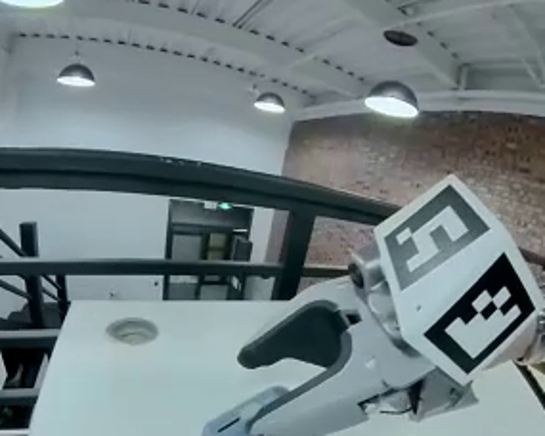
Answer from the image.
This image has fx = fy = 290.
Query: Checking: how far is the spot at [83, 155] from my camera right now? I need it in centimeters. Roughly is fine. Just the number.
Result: 49
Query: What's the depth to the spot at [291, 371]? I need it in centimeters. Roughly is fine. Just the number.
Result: 31
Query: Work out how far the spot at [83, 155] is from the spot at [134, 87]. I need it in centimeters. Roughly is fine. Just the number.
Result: 559
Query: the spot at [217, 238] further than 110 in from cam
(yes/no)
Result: Yes.
